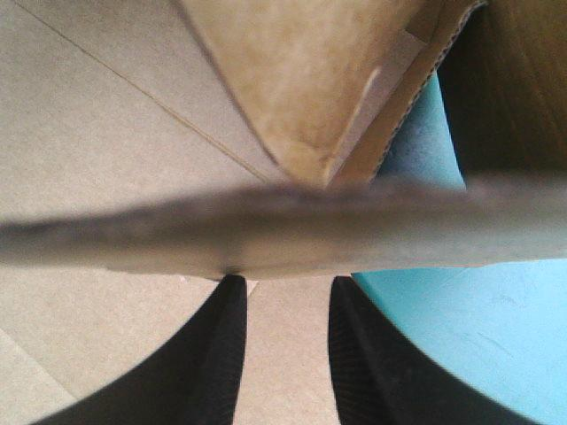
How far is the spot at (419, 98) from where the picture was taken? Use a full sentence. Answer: From the viewpoint of this photo, the spot at (419, 98) is 210 mm away.
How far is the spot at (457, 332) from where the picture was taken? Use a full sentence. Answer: From the viewpoint of this photo, the spot at (457, 332) is 211 mm away.
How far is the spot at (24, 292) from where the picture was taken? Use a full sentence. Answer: From the viewpoint of this photo, the spot at (24, 292) is 276 mm away.
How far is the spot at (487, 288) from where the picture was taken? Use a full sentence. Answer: From the viewpoint of this photo, the spot at (487, 288) is 207 mm away.
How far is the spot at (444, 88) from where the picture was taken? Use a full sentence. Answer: From the viewpoint of this photo, the spot at (444, 88) is 205 mm away.
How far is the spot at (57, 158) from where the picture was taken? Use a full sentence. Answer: From the viewpoint of this photo, the spot at (57, 158) is 266 mm away.
